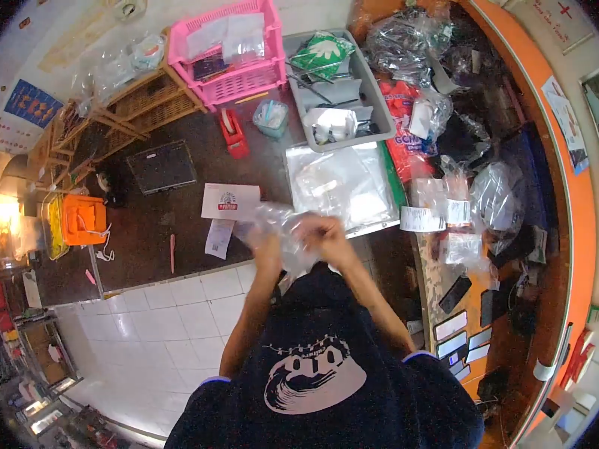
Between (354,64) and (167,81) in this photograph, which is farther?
(354,64)

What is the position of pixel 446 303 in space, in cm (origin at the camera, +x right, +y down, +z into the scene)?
(58.1, 31.7, 73.2)

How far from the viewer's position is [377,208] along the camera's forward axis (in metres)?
0.685

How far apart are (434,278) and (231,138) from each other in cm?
86.9

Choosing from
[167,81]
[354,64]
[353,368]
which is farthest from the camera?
[354,64]

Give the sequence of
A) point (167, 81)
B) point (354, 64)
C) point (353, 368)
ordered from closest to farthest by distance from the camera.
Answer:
point (353, 368)
point (167, 81)
point (354, 64)

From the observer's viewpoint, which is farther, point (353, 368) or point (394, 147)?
point (394, 147)

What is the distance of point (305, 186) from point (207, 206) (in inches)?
12.07

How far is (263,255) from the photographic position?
42.5 cm

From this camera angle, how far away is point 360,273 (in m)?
0.400

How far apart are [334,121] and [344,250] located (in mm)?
456

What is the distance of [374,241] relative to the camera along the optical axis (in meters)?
1.465

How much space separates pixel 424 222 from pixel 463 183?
0.200 m

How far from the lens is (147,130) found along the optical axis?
2.296 ft

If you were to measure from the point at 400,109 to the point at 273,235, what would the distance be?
660 mm

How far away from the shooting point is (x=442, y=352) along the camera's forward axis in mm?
734

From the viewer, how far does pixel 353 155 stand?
70.2 cm

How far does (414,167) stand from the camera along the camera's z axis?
2.125 ft

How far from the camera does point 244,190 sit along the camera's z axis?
66.2cm

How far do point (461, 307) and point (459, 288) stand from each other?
0.098 m

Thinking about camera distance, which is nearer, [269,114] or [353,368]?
[353,368]

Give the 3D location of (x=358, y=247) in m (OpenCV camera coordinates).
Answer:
(0.387, 0.149, 1.475)

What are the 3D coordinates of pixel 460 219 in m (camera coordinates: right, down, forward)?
(0.552, -0.017, 0.650)
